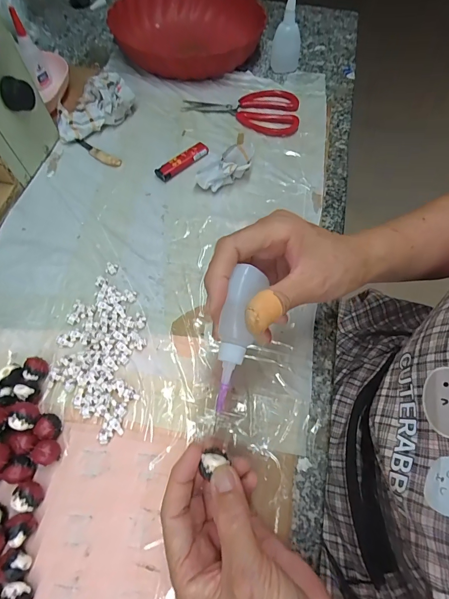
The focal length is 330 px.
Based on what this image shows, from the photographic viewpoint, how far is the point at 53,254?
0.366 m

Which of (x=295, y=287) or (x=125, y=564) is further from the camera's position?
(x=125, y=564)

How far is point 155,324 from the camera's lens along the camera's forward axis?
1.064 feet

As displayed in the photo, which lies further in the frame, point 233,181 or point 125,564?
point 233,181

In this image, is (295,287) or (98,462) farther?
(98,462)

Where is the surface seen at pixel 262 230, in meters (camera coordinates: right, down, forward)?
(0.024, -0.044, 0.206)

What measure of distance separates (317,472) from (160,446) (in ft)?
0.435

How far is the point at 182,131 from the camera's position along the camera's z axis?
461 millimetres

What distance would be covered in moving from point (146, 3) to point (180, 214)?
47.1cm

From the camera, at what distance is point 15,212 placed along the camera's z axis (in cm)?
38.9

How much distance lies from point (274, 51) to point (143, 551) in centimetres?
68.3

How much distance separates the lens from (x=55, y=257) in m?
0.364

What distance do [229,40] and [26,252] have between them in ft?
1.756

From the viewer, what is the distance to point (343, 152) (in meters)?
0.453

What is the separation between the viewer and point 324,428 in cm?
28.3

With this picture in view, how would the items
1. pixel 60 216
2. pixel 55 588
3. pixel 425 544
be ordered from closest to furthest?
1. pixel 425 544
2. pixel 55 588
3. pixel 60 216

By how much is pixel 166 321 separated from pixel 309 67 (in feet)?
1.726

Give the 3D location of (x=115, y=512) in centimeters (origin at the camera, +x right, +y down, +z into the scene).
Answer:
(-8.3, 16.3, 25.2)

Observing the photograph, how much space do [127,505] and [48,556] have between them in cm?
6.1

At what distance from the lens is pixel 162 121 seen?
474 mm

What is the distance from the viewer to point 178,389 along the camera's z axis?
0.958 ft

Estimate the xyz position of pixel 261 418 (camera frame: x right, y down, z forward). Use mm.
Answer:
(33, 103, 281)

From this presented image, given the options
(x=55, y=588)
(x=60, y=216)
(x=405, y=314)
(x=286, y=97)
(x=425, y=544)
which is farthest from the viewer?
(x=286, y=97)
